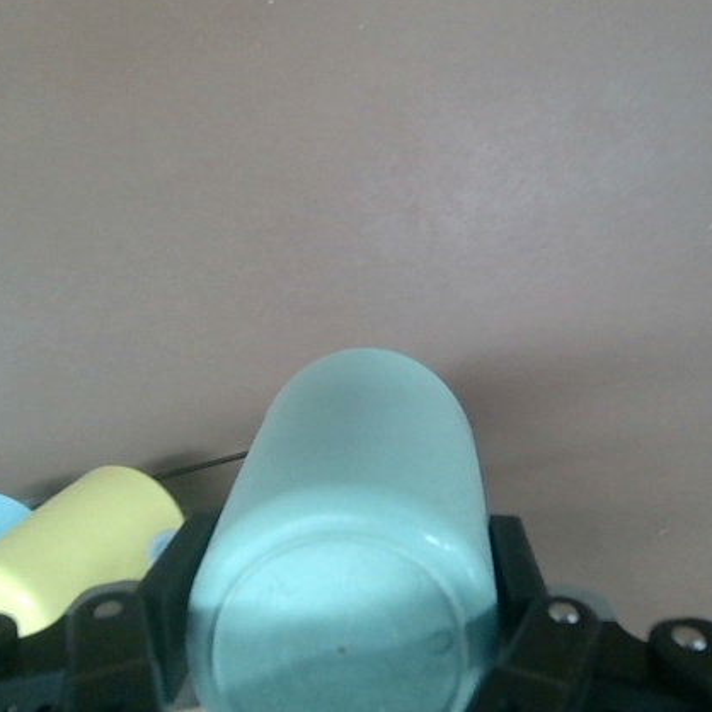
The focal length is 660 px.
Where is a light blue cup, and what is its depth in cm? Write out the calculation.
Pixel: (343, 593)
Edges: (215, 530), (486, 530)
Apparent size = 486 - 215 = 271 px
True size: about 5.3 cm
Depth = focal length * true size / apparent size = 660 * 5.3 / 271 = 12.9 cm
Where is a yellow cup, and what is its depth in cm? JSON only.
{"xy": [94, 534], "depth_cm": 30.3}
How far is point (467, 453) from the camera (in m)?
0.173
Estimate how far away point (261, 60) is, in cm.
39.4
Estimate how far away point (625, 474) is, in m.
0.377
